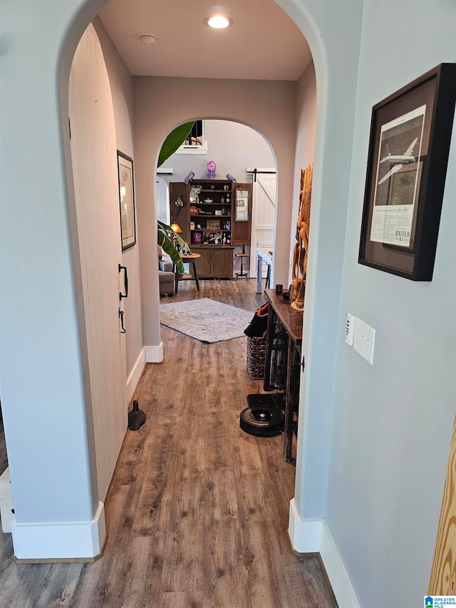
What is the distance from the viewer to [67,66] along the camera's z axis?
4.59ft

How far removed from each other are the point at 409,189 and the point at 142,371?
307 centimetres

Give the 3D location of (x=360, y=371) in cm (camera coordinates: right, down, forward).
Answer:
(46, 23, 137)

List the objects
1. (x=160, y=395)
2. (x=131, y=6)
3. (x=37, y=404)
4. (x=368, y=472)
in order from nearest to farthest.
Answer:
(x=368, y=472) < (x=37, y=404) < (x=131, y=6) < (x=160, y=395)

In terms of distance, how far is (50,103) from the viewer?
135 centimetres

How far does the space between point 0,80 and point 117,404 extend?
1.71 meters

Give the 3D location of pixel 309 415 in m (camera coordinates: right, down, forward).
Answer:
(0.35, 0.47, 1.66)

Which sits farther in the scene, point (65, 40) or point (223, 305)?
point (223, 305)

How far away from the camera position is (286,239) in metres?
3.70

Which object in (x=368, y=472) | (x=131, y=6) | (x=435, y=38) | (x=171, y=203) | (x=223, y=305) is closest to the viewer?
(x=435, y=38)

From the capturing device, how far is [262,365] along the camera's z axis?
354cm

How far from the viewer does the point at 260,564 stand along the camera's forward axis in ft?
5.64

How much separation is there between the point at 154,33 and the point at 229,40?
1.59 ft

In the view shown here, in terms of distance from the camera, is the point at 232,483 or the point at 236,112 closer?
the point at 232,483

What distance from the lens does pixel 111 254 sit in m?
2.15

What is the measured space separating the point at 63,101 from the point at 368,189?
110 cm

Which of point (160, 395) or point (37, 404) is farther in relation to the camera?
point (160, 395)

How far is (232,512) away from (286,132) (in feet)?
9.98

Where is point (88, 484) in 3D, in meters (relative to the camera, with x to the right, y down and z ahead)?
(-0.60, 0.77, 1.67)

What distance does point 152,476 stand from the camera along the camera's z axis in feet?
7.48

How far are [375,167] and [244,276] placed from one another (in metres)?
7.62

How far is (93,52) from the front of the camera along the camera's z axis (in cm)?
185

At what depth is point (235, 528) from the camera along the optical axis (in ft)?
6.29
